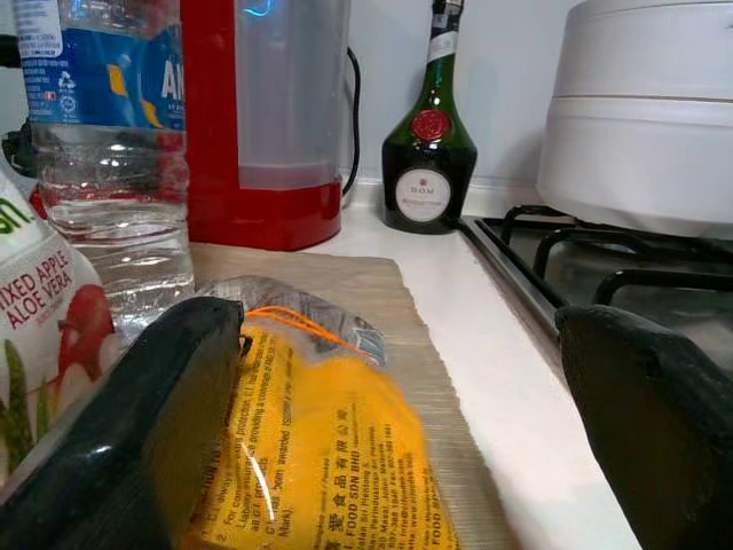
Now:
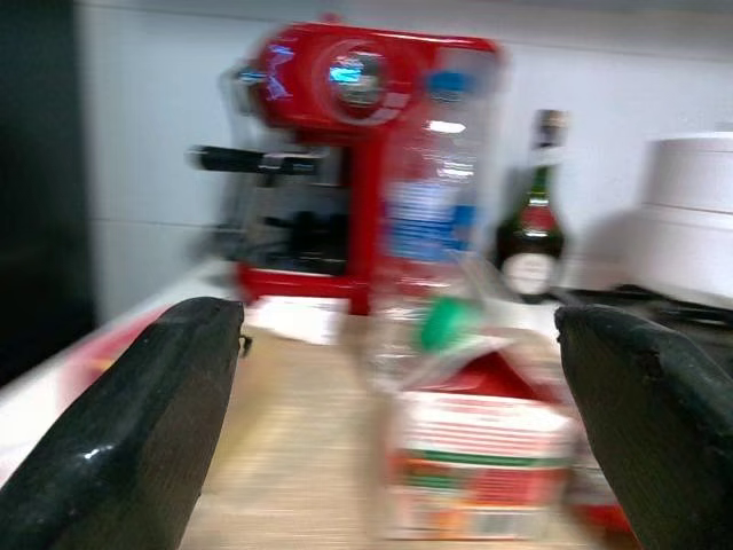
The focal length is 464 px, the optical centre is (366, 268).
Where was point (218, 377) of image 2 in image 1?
on the gripper
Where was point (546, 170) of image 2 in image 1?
[441, 63]
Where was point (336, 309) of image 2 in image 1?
hidden
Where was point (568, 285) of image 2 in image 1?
[485, 216]
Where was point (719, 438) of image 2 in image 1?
on the gripper
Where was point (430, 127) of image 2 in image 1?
out of view
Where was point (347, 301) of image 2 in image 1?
hidden
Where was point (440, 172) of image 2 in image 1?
out of view
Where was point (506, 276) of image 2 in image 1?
[395, 202]
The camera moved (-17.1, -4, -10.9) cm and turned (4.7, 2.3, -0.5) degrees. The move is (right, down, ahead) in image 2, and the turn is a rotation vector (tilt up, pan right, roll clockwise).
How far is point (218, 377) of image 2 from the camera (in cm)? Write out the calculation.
Match in image 1: it moves with the camera, so can't triangulate
Estimated depth ~ 8.4 cm
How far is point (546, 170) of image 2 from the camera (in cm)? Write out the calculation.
Match in image 1: (441, 63)
Lens distortion: small
Corrected for the turn = (441, 63) rotated by (-4.7, -2.3, 0.5) degrees = (421, 109)
Disparity in x = 421 - 546 = -125 px
Pixels from centre = 421 - 366 = 55 px
Depth = (focal length * move right - pixels from centre * move ahead) / disparity = (464 * (-17.1) - 55 * (-10.9)) / (-125) = (-7934.4 - (-599.5)) / (-125) = -7334.9 / (-125) = 58.7 cm
